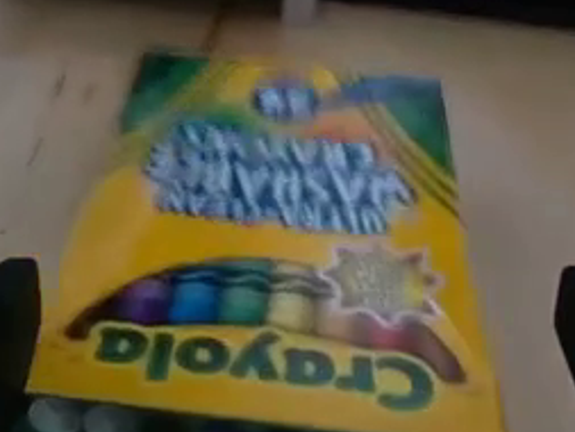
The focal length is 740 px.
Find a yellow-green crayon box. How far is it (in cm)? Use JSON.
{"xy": [264, 385], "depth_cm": 10.6}
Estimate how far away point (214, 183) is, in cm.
14.4
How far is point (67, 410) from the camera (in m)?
0.103
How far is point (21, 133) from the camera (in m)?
0.198
